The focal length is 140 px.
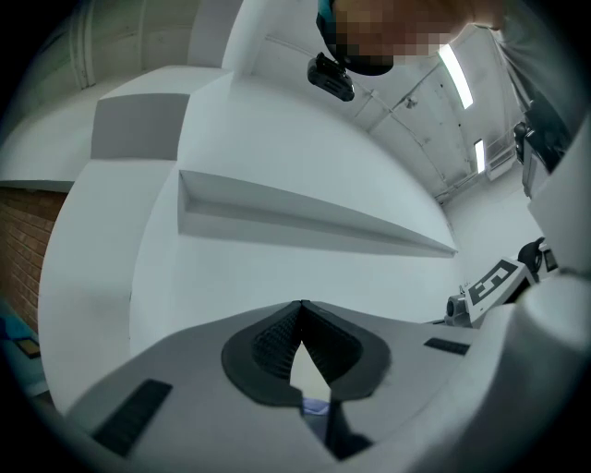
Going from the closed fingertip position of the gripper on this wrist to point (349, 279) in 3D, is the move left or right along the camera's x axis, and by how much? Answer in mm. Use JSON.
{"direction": "right", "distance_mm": 244}

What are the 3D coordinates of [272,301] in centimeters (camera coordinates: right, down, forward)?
(-8.5, 23.1, 45.5)

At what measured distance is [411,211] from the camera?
1.04 metres

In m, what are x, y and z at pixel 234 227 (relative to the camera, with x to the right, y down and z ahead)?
(-0.235, -0.029, 0.492)

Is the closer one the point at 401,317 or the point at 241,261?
the point at 241,261

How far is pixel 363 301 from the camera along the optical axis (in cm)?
62.3

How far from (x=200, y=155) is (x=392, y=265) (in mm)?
1184

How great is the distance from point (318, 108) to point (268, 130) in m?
0.97

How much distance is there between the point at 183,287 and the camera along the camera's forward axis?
0.35 metres

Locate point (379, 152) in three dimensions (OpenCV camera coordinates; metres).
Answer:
(0.946, -0.947, 1.328)

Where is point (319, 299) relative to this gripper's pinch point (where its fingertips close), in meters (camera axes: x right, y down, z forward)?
(0.083, 0.208, 0.421)

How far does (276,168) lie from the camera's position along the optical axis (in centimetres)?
48.5

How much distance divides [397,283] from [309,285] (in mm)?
697

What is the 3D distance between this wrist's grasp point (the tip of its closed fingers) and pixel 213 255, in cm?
43.0

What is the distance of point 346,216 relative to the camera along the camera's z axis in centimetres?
65.7

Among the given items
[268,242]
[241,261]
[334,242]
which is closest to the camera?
[241,261]

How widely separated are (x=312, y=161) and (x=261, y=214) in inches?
13.53

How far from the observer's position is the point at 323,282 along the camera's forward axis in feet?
1.87

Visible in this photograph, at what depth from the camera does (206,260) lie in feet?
1.35

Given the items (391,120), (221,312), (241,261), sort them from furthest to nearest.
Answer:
(391,120), (241,261), (221,312)

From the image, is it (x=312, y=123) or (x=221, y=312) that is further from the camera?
(x=312, y=123)

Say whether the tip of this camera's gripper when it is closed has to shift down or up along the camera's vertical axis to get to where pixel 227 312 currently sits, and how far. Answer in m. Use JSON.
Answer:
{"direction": "down", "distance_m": 0.191}

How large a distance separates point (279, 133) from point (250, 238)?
0.52 m

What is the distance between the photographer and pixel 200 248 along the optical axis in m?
0.41

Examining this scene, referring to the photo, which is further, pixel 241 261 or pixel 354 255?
pixel 354 255

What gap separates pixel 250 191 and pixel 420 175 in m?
3.37

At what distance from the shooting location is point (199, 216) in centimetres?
44.6
